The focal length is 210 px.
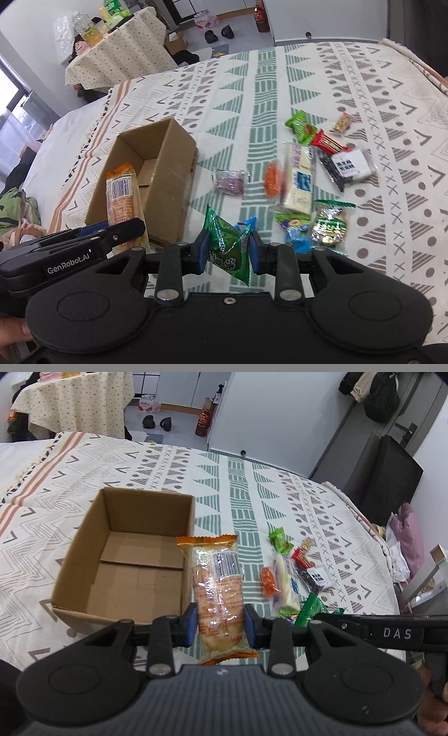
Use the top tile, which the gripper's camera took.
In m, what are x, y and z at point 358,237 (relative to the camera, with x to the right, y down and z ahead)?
(0.178, 0.074, 0.242)

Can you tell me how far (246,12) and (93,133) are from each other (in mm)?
2421

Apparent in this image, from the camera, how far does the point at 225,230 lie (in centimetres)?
13.5

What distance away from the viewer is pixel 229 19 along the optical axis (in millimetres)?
2007

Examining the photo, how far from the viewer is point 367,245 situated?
0.233 m

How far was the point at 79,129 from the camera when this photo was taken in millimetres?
753

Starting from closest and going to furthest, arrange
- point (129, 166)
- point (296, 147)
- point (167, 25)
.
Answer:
point (129, 166)
point (296, 147)
point (167, 25)

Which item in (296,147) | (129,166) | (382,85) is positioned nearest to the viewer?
(129,166)

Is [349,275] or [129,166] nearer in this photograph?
[349,275]

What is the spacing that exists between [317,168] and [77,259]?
0.329 m

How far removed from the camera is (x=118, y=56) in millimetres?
730

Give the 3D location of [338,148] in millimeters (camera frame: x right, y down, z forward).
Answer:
(178, -58, 307)

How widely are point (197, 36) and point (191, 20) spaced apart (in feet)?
3.232

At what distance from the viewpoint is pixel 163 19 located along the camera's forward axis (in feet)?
7.907

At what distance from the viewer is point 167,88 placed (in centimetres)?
62.4

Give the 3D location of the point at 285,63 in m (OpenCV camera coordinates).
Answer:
(0.152, -0.328, 0.486)

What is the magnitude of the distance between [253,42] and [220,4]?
115.6cm

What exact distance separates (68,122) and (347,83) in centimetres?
128.1

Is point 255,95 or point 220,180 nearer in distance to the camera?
point 220,180

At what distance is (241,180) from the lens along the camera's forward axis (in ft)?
1.102

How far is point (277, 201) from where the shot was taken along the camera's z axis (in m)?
0.305

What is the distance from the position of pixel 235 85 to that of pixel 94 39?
767mm

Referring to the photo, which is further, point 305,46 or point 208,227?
point 305,46
